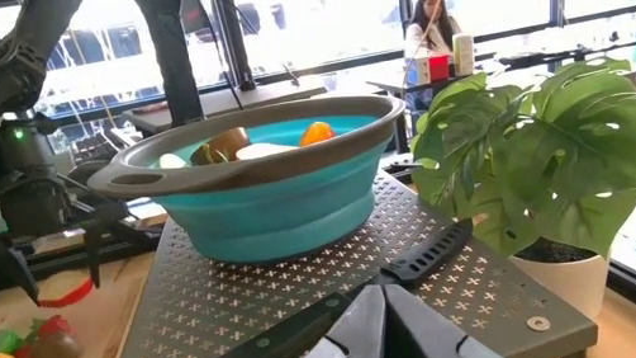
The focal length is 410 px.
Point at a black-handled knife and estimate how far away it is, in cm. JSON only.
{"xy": [266, 354], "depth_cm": 18.0}
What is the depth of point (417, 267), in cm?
23.1
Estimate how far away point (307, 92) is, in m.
1.13
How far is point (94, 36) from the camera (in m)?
3.00
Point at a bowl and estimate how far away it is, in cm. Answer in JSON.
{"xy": [262, 208], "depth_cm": 23.0}
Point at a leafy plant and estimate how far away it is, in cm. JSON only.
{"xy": [534, 152], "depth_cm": 25.0}
